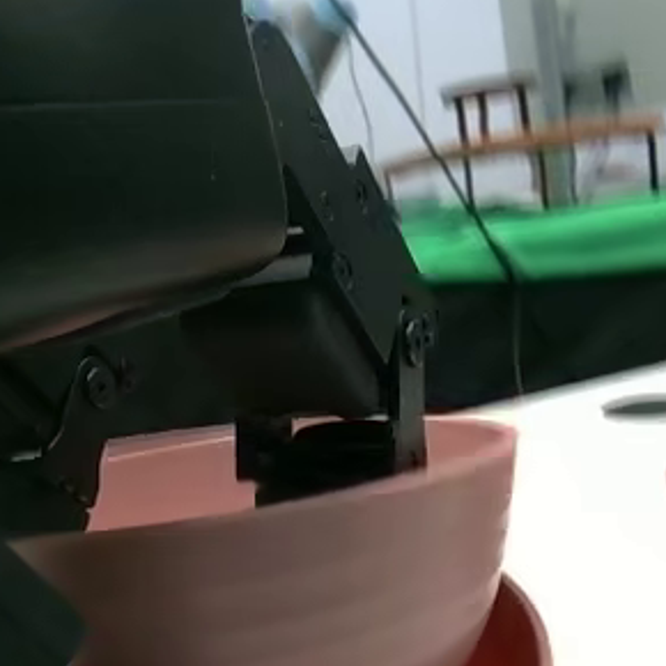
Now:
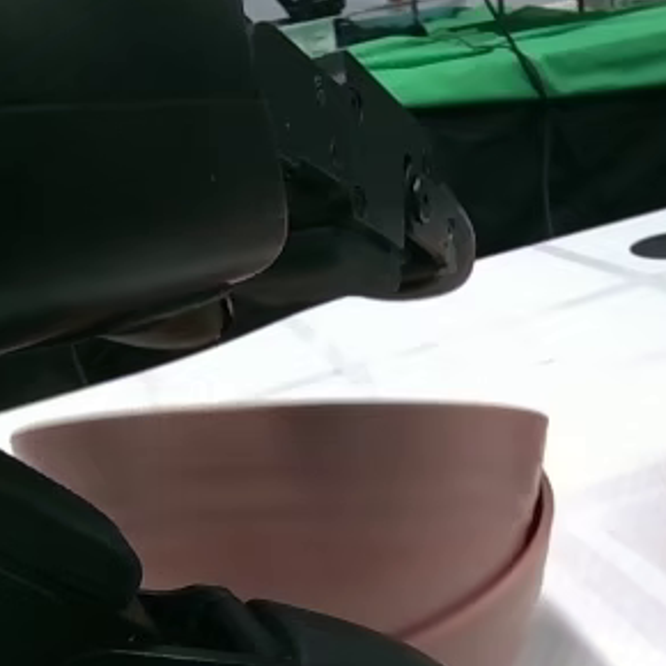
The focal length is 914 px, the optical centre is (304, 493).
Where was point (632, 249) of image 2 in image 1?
[603, 408]
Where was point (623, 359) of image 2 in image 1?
[600, 513]
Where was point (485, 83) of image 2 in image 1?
[458, 262]
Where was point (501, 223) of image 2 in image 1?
[475, 390]
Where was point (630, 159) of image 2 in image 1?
[597, 335]
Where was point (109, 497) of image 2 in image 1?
hidden
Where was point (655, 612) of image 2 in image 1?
out of view
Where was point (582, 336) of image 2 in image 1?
[557, 491]
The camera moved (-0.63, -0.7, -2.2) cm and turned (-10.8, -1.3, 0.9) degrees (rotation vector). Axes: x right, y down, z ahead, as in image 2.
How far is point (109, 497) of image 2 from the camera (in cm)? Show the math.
Match in image 1: hidden, so can't triangulate
Depth ≈ 16.3 cm
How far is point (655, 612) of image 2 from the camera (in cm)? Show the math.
Match in image 1: out of view, so can't triangulate
Depth ≈ 25.6 cm
